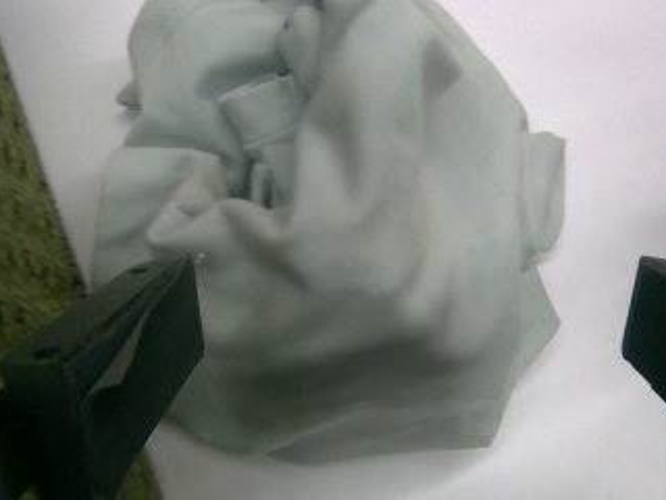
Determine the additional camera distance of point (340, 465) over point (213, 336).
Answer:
7.4 cm.
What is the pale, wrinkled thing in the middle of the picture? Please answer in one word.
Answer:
Cloth
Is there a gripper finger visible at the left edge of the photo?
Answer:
Yes, a dark gripper finger is visible at the left edge.
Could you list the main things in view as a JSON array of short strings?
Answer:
["crumpled grey-green cloth", "white surface", "green textured surface", "two dark gripper fingers"]
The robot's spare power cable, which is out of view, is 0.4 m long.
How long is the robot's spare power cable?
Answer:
0.4 m long
